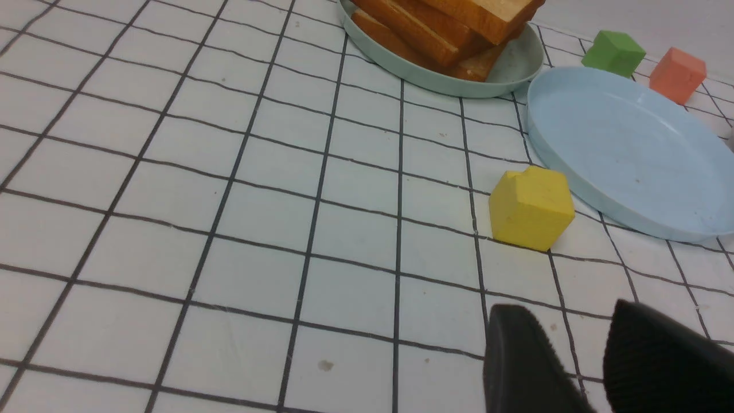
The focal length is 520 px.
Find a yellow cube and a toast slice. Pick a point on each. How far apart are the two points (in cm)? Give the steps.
Yellow cube: pixel (531, 204), depth ≈ 28.3 cm
Toast slice: pixel (493, 18), depth ≈ 34.8 cm
Offset in the image plane ≈ 12.6 cm
Depth offset = 34.8 − 28.3 = 6.5 cm
Straight-line distance = √(offset in the image plane² + depth offset²) = √(12.6² + 6.5²) = 14.2 cm
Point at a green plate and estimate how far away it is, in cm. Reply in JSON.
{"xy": [518, 65], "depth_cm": 45.4}
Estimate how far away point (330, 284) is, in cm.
25.0
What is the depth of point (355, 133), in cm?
33.5
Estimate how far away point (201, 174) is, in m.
0.275
